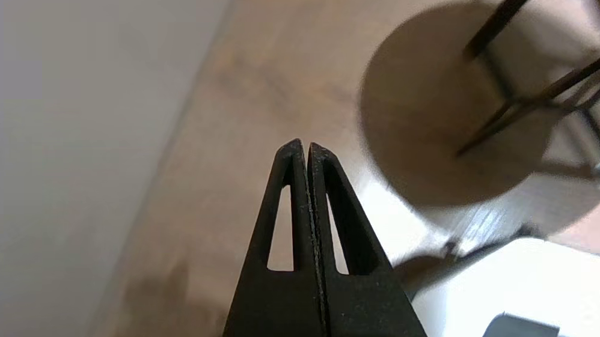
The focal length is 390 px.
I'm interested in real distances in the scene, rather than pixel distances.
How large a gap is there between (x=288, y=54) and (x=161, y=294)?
546 millimetres

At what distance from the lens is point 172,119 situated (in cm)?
72.7

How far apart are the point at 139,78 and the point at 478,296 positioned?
55.6 cm

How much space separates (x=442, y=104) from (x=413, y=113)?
6.2 centimetres

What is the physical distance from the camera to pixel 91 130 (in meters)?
0.51

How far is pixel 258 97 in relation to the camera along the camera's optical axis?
754 mm

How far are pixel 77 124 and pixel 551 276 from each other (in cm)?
62.2

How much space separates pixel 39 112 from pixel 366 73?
0.56 metres

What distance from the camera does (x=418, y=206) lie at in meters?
0.74

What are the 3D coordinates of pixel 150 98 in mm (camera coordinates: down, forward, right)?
(-116, 623, -247)

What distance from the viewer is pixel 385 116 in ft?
2.48

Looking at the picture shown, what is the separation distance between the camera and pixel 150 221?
2.610 ft

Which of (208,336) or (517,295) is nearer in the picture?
(517,295)

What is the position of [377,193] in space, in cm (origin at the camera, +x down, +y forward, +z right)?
(4.8, 76.5, 14.8)

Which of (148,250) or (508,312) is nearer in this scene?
(508,312)

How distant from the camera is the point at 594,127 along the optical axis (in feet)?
2.45

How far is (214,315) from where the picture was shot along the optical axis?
0.76 meters

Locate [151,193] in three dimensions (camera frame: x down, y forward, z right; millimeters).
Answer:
(50, 777, -304)

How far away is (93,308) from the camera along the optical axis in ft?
2.42

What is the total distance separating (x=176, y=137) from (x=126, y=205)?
159 millimetres

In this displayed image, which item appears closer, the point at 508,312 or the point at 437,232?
the point at 508,312
